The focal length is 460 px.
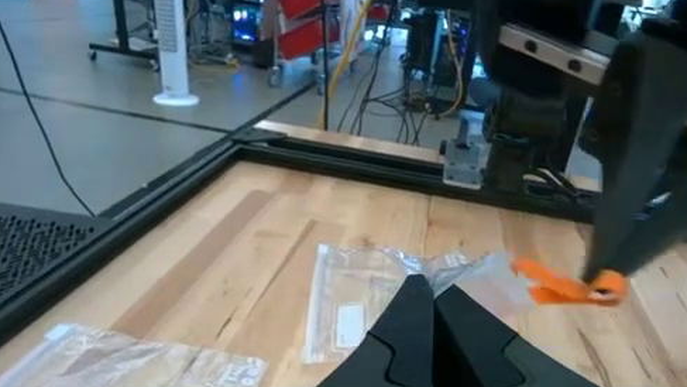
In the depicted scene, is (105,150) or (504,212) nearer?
(504,212)

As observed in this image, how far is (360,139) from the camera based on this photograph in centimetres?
76.2

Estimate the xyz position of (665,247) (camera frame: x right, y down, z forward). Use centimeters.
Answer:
(9.8, 1.6, 12.9)

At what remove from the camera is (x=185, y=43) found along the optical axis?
10.198 ft

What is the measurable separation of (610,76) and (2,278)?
28.02 inches

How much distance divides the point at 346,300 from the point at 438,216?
20.3cm

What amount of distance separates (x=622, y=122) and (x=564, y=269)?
0.351 metres

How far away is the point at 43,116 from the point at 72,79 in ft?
2.765

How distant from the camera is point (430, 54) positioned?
3475 millimetres

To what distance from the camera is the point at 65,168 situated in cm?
223.8

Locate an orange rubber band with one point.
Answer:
(562, 286)

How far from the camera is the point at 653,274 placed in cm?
46.8

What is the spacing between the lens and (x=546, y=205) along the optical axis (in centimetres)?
57.0

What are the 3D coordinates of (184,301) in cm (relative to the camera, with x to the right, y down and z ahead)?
(-12.8, 8.8, 37.7)

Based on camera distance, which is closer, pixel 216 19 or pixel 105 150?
pixel 105 150

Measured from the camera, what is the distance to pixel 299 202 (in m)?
0.550

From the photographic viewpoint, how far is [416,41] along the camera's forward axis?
3.482m
